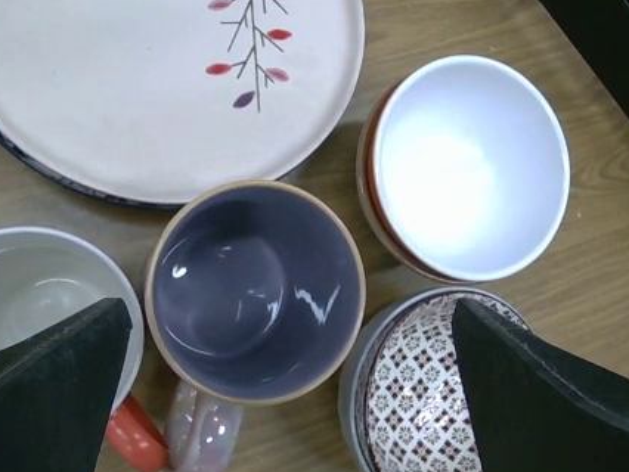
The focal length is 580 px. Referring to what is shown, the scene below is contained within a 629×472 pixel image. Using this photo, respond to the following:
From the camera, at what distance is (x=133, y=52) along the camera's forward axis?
0.943 ft

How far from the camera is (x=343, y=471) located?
34.2 cm

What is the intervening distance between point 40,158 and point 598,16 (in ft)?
1.122

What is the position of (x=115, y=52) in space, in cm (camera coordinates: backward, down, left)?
(-28.5, -9.1, 9.8)

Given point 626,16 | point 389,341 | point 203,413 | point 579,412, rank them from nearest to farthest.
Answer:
point 579,412 < point 203,413 < point 389,341 < point 626,16

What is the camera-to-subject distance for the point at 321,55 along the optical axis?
1.039 ft

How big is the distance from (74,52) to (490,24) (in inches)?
11.00

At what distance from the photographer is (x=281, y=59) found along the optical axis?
12.21 inches

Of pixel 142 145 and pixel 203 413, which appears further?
pixel 142 145

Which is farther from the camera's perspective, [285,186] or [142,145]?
[142,145]

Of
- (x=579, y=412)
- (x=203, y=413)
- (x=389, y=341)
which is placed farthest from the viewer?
(x=389, y=341)

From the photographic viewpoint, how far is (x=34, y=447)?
10.1 centimetres

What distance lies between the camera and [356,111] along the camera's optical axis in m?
0.368

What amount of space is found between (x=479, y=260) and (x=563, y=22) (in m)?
0.197

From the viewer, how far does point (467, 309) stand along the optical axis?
0.452 feet

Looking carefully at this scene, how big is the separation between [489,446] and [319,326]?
13.8 centimetres

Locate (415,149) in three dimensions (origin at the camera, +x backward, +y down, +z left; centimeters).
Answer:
(-32.5, -4.8, -5.7)

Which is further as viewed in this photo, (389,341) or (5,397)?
(389,341)

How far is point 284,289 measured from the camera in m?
0.329

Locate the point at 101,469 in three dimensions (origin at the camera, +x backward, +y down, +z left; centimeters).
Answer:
(-30.2, 12.3, 11.2)

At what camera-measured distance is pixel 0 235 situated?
0.675 ft

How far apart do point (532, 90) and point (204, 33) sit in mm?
177

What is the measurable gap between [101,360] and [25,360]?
0.032 metres
